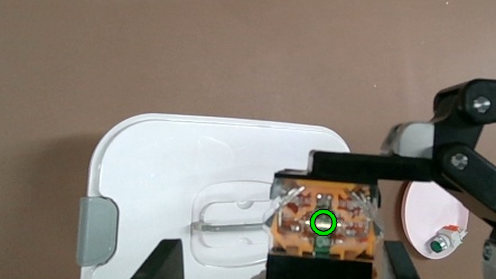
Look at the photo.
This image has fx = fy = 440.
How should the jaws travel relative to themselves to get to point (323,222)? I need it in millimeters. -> 15 millimetres right, 24 millimetres up and 14 millimetres back.
